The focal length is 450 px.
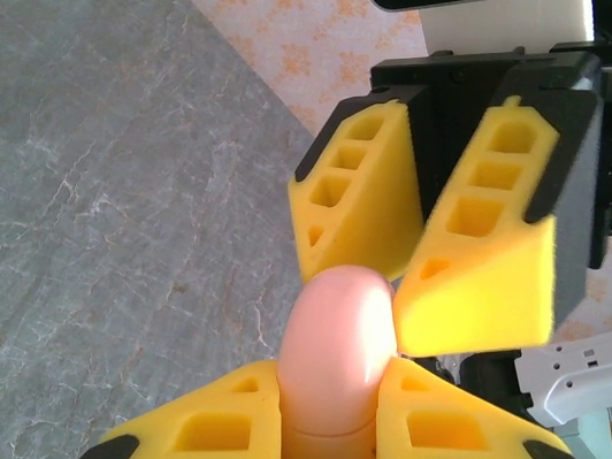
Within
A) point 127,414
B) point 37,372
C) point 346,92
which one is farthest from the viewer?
point 346,92

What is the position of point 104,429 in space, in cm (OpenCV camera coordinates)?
(-13.9, 13.8, 31.7)

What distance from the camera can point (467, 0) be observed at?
0.128 m

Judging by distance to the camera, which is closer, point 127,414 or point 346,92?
point 127,414

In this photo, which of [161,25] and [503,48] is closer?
[503,48]

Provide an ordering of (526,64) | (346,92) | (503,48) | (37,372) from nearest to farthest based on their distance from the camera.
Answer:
(526,64), (503,48), (37,372), (346,92)

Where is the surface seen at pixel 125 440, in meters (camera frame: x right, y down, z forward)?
(-0.025, 0.029, 0.063)

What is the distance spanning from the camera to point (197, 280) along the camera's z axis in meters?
0.425

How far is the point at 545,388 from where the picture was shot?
0.400m

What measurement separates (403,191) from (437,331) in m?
0.053

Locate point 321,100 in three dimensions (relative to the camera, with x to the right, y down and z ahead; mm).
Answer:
(25, -203, 707)

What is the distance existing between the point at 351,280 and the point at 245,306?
0.370 meters

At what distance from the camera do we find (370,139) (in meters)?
0.138

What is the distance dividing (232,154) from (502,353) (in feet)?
1.209

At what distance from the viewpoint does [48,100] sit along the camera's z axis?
1.356ft

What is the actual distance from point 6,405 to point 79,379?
1.75 inches

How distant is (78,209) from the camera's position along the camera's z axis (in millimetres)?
382

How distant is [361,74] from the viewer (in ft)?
2.167

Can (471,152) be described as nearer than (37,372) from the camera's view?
Yes

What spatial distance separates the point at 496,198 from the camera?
0.096m

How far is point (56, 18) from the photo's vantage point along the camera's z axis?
1.522ft

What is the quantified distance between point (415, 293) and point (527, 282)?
23 mm

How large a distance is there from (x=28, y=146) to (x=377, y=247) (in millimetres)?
361
